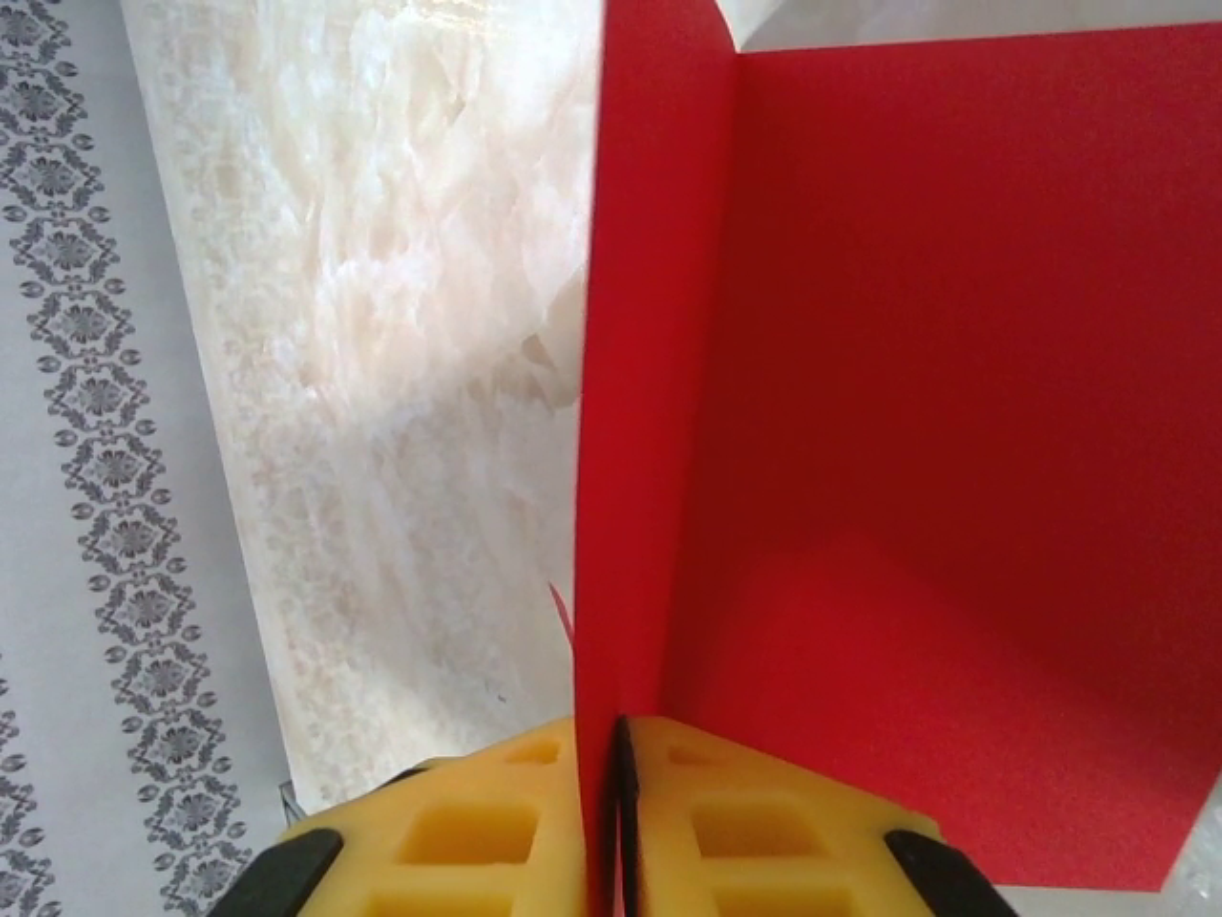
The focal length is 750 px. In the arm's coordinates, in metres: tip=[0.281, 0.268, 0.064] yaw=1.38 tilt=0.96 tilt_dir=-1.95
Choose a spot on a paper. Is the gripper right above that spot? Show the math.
Paper: pixel (917, 480)
Going straight down, the gripper lands at: (845, 640)
Error right in the picture ≈ 0.008 m
Error up in the picture ≈ 0.028 m
Picture right, in the arm's axes = (cos(yaw), sin(yaw)) = (cos(1.38), sin(1.38)) = (0.190, 0.982)
Picture up, in the arm's axes = (-sin(yaw), cos(yaw)) = (-0.982, 0.190)
Move = error right × picture right + error up × picture up = 0.008 × (0.190, 0.982) + 0.028 × (-0.982, 0.190) = (-0.026, 0.013) m
Goal = tip + move = (0.281, 0.268) + (-0.026, 0.013) = (0.255, 0.281) m
Distance to move = √((-0.026)² + 0.013²) = 0.029 m
Lined up (within 0.02 m)? 0.029 ≥ 0.02, so no
